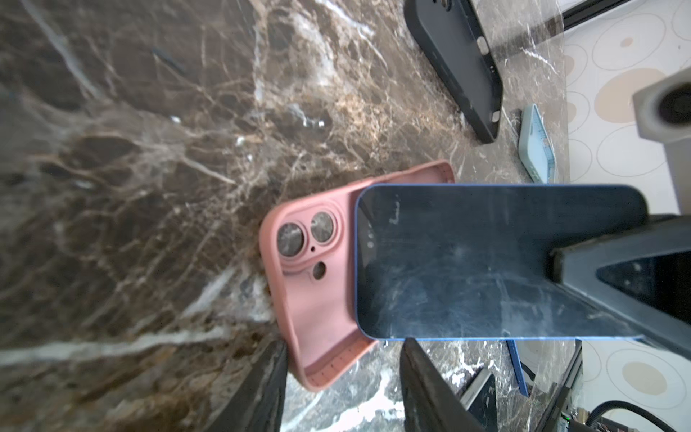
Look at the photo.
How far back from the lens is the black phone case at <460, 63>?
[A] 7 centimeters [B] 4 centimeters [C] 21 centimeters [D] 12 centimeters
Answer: C
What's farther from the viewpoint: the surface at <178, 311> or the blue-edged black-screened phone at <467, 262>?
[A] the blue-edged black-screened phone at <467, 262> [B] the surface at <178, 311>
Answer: A
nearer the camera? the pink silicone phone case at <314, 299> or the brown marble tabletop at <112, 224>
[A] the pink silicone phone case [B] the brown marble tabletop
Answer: B
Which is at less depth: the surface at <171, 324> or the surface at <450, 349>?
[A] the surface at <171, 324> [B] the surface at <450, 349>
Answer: A
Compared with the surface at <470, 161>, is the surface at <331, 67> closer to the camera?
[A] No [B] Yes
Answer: B
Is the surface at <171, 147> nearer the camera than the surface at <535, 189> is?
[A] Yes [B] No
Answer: A
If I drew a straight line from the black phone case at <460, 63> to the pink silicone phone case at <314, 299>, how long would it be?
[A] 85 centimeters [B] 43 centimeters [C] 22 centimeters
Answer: C
